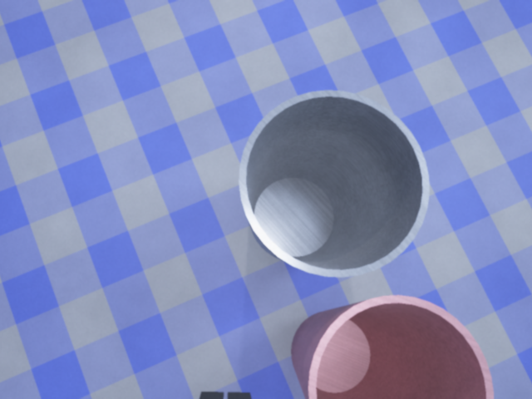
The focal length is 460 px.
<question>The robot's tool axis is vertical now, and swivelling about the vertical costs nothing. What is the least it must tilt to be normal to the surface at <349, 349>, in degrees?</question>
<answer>0°</answer>
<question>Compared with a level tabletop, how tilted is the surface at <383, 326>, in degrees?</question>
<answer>84°</answer>
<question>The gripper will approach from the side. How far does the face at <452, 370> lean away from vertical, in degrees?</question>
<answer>6°</answer>
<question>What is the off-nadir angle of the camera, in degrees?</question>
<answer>13°</answer>
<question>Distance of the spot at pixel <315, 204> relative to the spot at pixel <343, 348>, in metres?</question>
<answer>0.092 metres</answer>
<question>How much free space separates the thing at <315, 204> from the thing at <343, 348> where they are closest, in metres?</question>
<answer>0.010 metres</answer>
